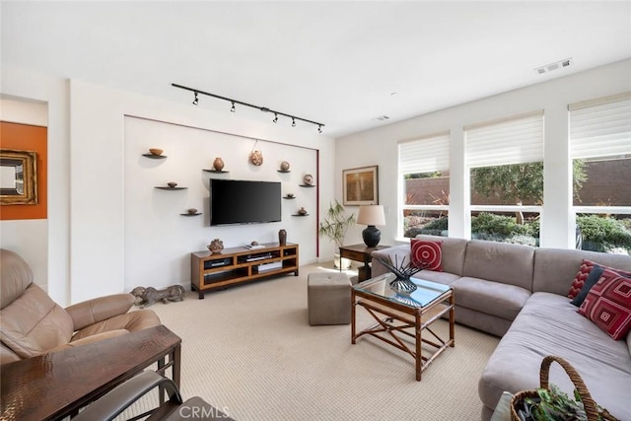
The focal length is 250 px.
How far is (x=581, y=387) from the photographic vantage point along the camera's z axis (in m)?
0.86

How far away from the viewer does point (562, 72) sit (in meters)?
2.62

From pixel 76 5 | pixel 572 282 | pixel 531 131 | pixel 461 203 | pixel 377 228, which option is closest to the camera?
pixel 76 5

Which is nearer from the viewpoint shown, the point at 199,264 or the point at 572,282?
the point at 572,282

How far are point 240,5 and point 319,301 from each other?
2.55 m

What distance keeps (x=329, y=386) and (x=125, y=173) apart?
3.31m

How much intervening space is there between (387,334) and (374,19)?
265 centimetres

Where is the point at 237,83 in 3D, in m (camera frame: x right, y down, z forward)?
(-0.90, -1.47, 2.91)

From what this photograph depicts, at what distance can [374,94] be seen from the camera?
3.18m

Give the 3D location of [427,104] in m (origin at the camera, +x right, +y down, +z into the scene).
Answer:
(1.54, -1.46, 3.47)

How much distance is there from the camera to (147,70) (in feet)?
8.62

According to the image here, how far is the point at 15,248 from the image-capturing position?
3088 millimetres

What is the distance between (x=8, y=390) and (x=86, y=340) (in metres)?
0.42

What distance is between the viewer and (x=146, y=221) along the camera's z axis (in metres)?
3.32

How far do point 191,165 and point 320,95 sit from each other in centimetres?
208

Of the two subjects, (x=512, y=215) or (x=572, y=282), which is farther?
(x=512, y=215)

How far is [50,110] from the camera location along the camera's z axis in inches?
106

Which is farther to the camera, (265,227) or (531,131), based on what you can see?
(265,227)

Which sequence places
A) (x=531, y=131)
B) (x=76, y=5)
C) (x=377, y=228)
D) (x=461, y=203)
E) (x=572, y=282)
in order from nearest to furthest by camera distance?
1. (x=76, y=5)
2. (x=572, y=282)
3. (x=531, y=131)
4. (x=461, y=203)
5. (x=377, y=228)

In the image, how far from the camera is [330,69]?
2602 mm

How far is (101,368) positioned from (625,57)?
454 centimetres

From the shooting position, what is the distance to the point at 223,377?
1.80m

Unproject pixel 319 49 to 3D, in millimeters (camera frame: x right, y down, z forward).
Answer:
(40, -1442, 2262)
